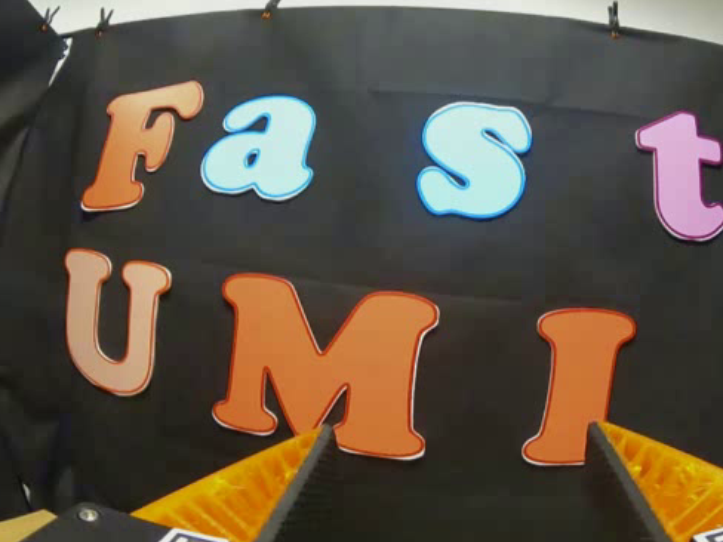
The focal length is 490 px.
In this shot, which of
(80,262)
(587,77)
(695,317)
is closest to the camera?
(695,317)

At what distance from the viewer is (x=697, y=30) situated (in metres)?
1.243

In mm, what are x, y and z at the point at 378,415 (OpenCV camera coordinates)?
(19, 258, 731)

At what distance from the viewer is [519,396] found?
693 mm

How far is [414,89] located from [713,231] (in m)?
0.611

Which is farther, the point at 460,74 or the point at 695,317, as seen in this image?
the point at 460,74

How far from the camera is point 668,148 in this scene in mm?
703

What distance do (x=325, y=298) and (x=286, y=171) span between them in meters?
0.265

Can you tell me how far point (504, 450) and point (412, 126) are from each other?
0.633m

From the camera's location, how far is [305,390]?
76.2 cm

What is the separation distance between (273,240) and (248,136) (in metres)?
0.238

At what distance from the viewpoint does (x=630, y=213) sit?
700 mm

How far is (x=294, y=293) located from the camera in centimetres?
78.8

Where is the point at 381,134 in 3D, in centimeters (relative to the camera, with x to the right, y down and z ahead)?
(2.9, -27.0, 80.9)

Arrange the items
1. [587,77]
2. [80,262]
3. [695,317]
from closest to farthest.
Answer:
[695,317] < [587,77] < [80,262]

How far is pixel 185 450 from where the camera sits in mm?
814

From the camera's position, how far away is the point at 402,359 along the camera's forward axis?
73.5cm

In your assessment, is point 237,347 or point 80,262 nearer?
point 237,347

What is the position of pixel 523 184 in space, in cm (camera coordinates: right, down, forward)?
(25.9, -16.0, 74.0)

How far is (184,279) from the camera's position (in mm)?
853

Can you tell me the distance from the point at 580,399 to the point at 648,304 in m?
0.206

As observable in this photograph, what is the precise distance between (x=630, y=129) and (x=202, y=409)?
3.127 ft

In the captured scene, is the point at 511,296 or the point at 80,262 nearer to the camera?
the point at 511,296
